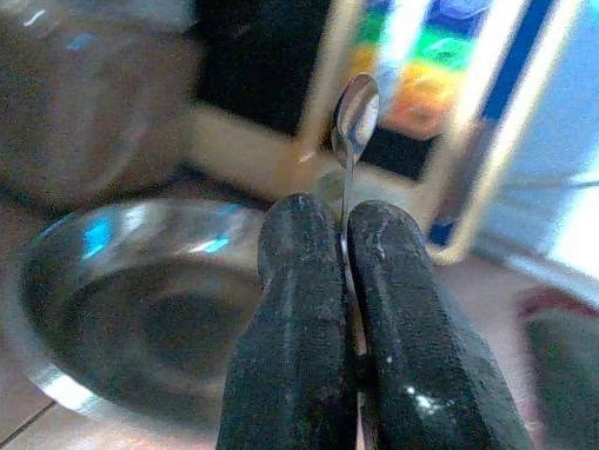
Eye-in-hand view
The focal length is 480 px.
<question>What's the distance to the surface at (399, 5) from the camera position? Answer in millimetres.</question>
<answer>272</answer>
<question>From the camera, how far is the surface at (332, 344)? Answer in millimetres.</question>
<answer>62</answer>
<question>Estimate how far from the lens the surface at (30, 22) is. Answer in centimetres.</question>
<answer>23.6</answer>
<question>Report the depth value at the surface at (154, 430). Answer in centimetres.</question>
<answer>17.7</answer>
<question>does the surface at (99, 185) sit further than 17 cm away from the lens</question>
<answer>Yes.</answer>
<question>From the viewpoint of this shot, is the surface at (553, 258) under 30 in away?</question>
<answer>Yes.</answer>
